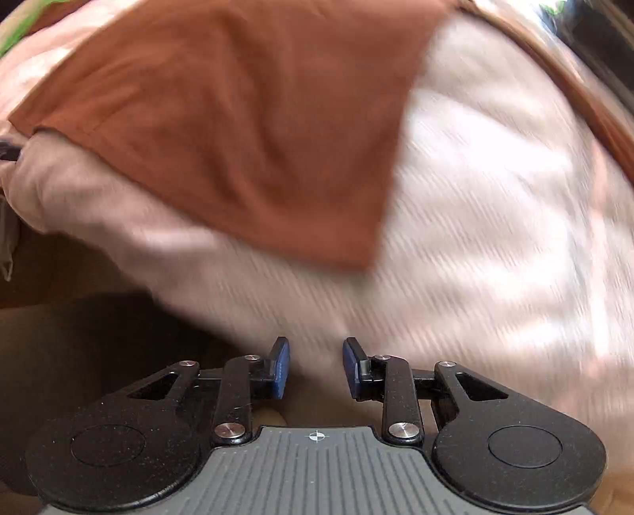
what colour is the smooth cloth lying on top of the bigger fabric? it's a rusty brown.
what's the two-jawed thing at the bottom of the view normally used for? it's a gripper, used for grabbing and holding things.
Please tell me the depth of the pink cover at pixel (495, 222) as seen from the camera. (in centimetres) 14.6
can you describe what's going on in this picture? a gripper with two open jaws is pointed at a large, pale pinkish piece of soft fabric with a darker cloth draped over it. the area under the edge of the fabric is dim, and the right side is brightly lit.
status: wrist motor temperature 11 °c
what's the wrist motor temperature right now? 11 °c
